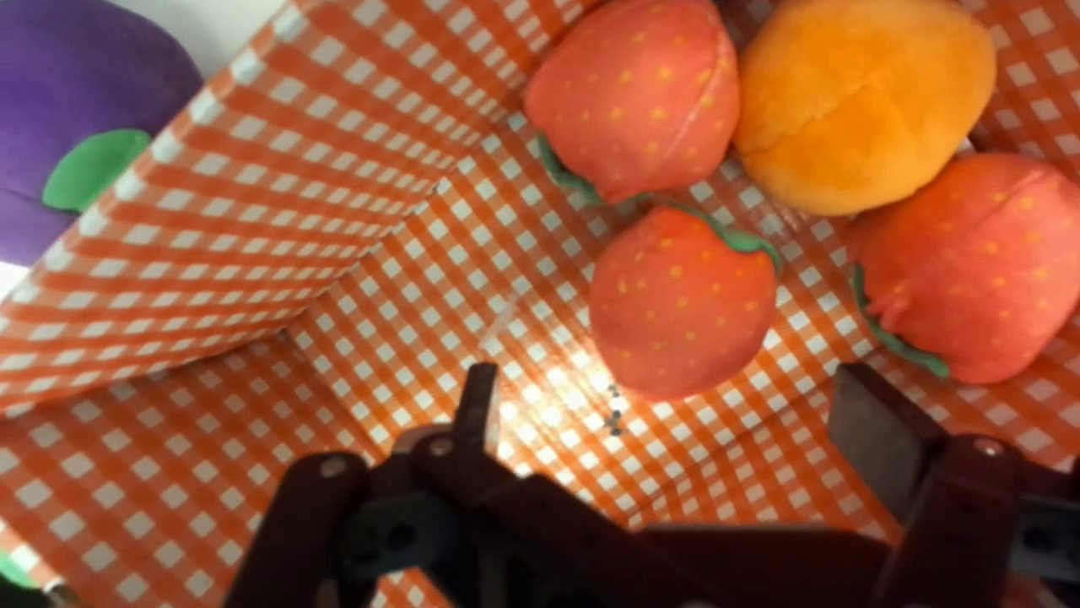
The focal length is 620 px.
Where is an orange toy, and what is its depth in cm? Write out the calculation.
Pixel: (865, 101)
Endpoints: (740, 108), (985, 108)
Size in the image = 985 - 740 = 245 px
True size ≈ 5.4 cm
Distance = focal length * true size / size in the image = 620 * 5.4 / 245 = 13.7 cm
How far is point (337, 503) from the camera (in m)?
0.10
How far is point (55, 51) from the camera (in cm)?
15.3
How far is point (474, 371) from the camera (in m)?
0.15
